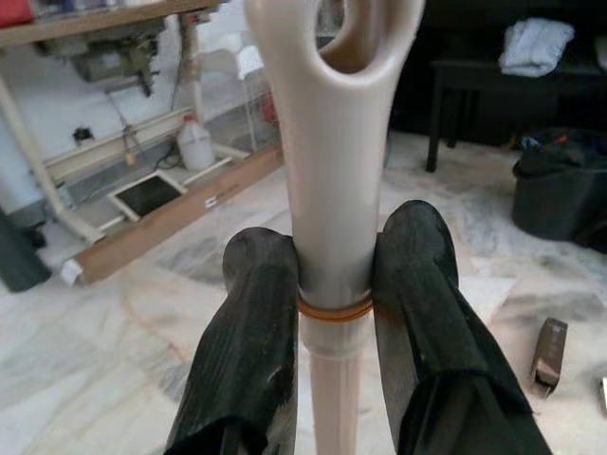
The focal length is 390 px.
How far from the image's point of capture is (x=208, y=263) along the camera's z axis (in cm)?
128.3

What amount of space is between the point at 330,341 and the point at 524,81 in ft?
4.573

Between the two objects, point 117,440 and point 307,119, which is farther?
point 117,440

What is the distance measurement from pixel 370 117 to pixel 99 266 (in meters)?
1.374

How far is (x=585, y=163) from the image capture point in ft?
3.504

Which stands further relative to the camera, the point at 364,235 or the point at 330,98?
the point at 364,235

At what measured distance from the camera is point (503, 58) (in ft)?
3.995

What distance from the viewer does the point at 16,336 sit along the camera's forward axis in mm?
1108

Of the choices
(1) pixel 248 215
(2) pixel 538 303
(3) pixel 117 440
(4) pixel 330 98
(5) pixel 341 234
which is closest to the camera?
(4) pixel 330 98

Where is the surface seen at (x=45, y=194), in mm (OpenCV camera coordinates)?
(-981, -111, 1450)

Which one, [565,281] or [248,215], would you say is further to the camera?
[248,215]

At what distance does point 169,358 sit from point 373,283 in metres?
1.024

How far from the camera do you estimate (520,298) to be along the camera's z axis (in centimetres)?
104.0

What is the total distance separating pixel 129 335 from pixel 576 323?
116.7cm

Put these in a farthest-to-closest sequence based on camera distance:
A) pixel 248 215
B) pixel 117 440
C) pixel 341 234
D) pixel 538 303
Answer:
pixel 248 215 → pixel 538 303 → pixel 117 440 → pixel 341 234

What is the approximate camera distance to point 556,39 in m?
1.195

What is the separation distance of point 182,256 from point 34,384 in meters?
0.526

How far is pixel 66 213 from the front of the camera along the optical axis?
4.850ft

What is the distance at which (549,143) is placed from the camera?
1.166 metres

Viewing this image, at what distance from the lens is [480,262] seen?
1.163 m

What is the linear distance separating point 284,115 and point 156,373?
1039 millimetres

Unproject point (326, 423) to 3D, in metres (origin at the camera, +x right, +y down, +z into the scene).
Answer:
(0.007, 0.074, 0.144)

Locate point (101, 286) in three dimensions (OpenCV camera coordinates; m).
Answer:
(-0.659, 0.201, 1.240)
